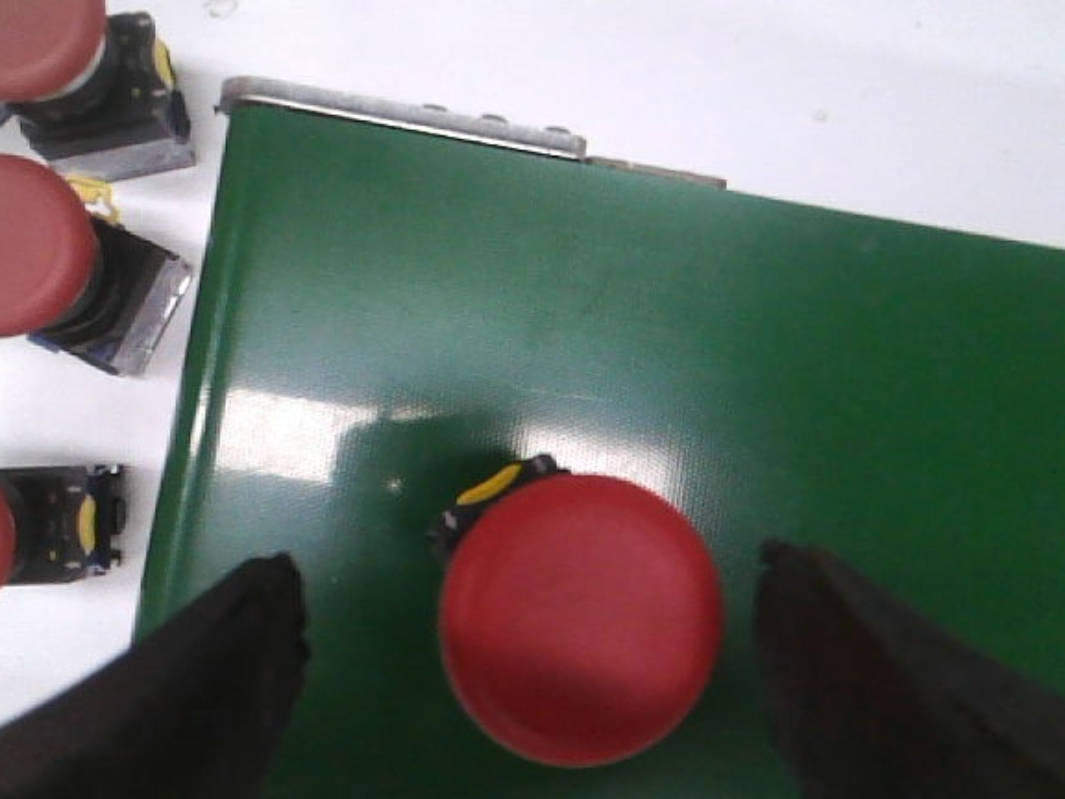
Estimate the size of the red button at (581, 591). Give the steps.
Physical span ≈ 4.0 cm
Opposite edges: (581, 476), (581, 764)
Span in pixels = 764 - 476 = 288 px
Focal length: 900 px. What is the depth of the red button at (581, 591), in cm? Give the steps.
Depth = focal length * physical span / span in pixels = 900 * 4.0 / 288 = 12.5 cm
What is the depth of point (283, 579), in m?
0.111
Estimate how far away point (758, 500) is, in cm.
20.0
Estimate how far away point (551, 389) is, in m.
0.197
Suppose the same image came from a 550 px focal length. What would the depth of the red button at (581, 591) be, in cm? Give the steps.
Depth = focal length * physical span / span in pixels = 550 * 4.0 / 288 = 7.6 cm
